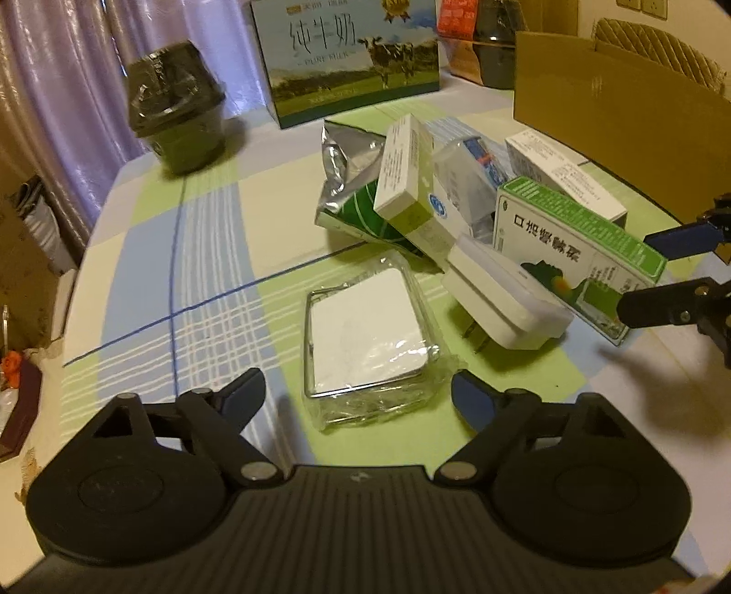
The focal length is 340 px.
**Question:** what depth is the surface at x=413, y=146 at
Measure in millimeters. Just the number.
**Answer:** 217

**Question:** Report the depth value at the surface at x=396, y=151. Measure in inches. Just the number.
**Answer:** 8.8

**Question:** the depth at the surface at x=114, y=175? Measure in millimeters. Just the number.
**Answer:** 1080

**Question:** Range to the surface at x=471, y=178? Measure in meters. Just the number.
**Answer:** 0.212

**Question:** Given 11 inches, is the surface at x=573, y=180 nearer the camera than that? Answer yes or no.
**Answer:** Yes

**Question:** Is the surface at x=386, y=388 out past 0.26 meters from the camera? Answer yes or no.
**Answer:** No

